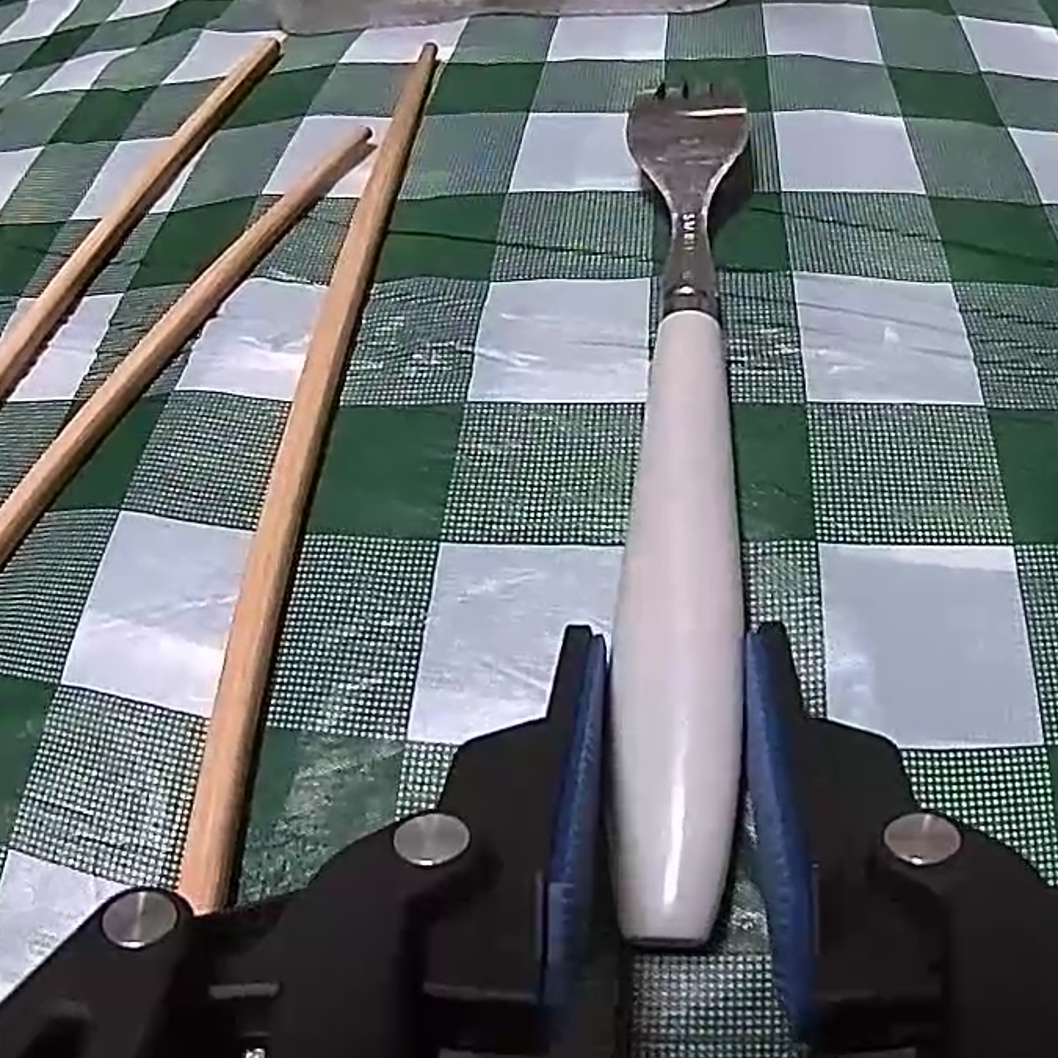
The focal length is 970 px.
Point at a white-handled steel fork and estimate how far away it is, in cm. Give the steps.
Pixel: (684, 436)
Endpoints: (629, 517), (738, 520)
Apparent span = sqrt((738 - 629)^2 + (520 - 517)^2) = 109 px
True span: about 1.5 cm
Depth = focal length * true span / apparent span = 970 * 1.5 / 109 = 13.3 cm
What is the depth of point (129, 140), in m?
0.223
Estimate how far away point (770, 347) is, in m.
0.169
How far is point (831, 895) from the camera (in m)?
0.075
